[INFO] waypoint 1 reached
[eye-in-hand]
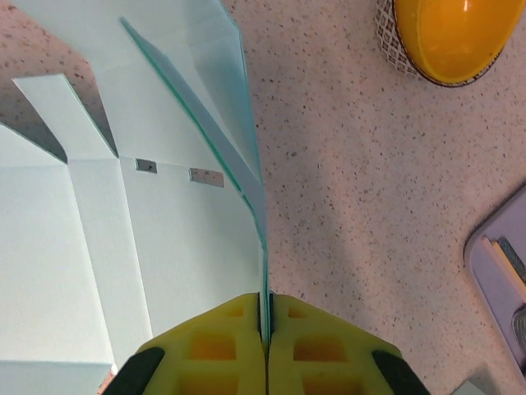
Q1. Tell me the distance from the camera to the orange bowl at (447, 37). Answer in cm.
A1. Approximately 25.8 cm.

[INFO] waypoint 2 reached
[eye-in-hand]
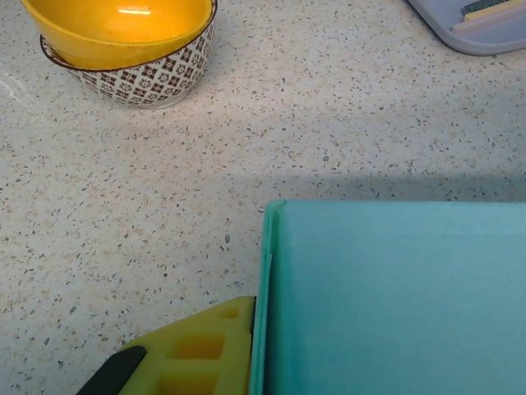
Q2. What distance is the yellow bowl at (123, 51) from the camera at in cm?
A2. Its depth is about 17.6 cm.

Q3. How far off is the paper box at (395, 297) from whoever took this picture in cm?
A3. It's about 13.4 cm away.

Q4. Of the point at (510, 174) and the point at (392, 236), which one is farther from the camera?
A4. The point at (510, 174) is deeper.

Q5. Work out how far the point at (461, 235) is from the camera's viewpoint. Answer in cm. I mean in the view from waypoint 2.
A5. I'd say 14.3 cm.

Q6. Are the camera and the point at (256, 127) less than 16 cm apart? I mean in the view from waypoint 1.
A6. No.

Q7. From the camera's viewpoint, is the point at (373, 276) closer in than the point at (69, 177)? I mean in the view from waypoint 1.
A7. No.

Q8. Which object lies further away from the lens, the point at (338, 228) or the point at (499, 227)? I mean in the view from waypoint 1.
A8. Looks like the point at (499, 227).

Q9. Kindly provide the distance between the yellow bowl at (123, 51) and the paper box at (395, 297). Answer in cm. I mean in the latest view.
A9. Approximately 18.7 cm.

